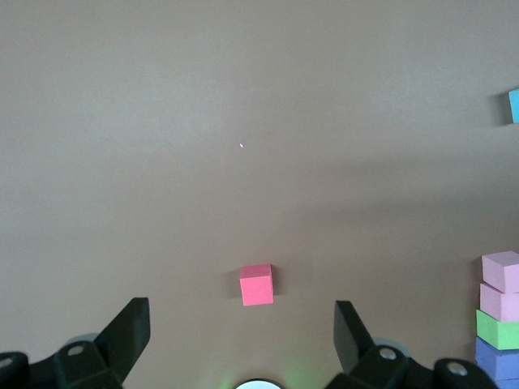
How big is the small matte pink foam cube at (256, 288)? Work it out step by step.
Physical size ≈ 7.8 cm
Edges: (254, 265), (258, 303)
Apparent size = √((258 − 254)² + (303 − 265)²) = 38 px
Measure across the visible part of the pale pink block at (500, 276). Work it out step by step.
Physical size ≈ 7.7 cm
Edges: (500, 253), (500, 290)
Apparent size = 290 − 253 = 37 px
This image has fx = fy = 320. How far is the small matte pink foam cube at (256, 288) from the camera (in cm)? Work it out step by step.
Distance = focal length × physical size ÷ apparent size = 320 × 7.8 ÷ 38 = 65.7 cm
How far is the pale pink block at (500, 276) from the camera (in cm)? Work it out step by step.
Distance = focal length × physical size ÷ apparent size = 320 × 7.7 ÷ 37 = 66.6 cm
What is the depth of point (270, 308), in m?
0.689
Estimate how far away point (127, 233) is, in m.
0.657
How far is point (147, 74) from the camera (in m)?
0.593
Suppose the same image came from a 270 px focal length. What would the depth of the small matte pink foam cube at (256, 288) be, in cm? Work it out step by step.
Distance = focal length × physical size ÷ apparent size = 270 × 7.8 ÷ 38 = 55.4 cm
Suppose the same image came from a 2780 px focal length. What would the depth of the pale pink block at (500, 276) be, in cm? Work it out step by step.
Distance = focal length × physical size ÷ apparent size = 2780 × 7.7 ÷ 37 = 578.5 cm
